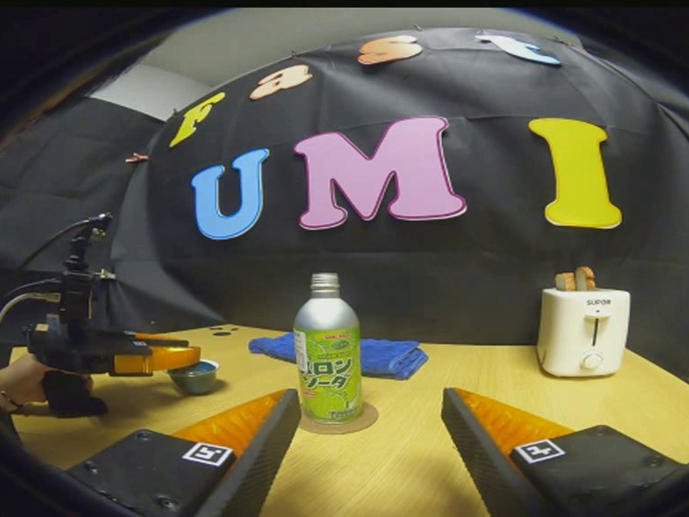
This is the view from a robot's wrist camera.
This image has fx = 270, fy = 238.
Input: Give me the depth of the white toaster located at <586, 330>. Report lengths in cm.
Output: Roughly 23.1 cm from the viewpoint.
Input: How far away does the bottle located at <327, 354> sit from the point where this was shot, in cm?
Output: Looks like 22.3 cm.
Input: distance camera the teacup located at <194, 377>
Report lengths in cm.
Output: About 26.3 cm.
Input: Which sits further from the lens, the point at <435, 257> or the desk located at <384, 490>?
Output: The point at <435, 257>.
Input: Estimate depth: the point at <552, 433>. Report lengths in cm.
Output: About 5.8 cm from the camera.
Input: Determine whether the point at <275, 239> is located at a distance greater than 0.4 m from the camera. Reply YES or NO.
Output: YES
